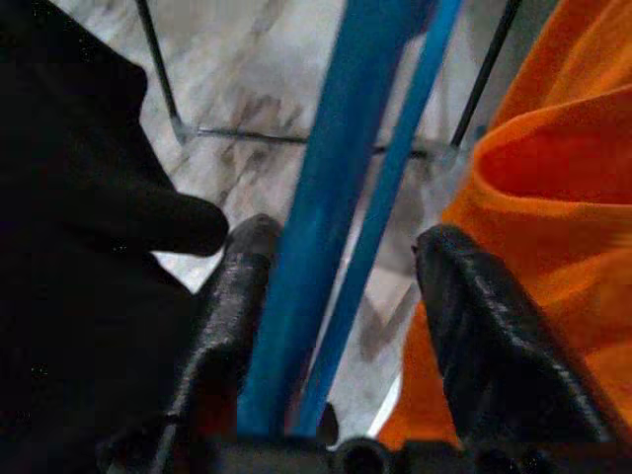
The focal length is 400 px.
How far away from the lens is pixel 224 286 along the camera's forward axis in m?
0.071

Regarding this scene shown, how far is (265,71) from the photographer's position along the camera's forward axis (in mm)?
871

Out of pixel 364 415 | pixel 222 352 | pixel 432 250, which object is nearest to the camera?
pixel 222 352

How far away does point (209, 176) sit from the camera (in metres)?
0.828

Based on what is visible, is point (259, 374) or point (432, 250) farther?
point (432, 250)

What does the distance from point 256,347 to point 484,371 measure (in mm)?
38

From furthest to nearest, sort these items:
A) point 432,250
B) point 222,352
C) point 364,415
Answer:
point 364,415
point 432,250
point 222,352

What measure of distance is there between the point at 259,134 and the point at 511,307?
810 mm

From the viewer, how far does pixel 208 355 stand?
0.062m

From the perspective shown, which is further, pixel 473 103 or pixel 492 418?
pixel 473 103

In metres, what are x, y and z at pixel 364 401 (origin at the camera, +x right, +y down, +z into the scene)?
(0.084, 0.298, 0.694)

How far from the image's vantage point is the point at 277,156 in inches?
32.51

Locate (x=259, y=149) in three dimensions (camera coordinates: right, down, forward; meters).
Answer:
(-0.119, -0.167, 0.835)

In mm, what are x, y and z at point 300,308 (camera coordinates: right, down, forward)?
(-3, 13, 65)

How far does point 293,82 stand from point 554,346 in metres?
0.869

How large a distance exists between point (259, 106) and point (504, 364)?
33.69 inches

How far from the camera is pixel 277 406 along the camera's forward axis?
2.59 inches

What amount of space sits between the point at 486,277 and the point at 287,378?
0.038m

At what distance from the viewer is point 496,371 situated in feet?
0.207

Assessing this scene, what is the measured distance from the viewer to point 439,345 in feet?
0.270

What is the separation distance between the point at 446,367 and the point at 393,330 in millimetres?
688

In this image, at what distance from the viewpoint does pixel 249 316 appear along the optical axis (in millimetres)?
68

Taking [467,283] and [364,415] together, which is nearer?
[467,283]
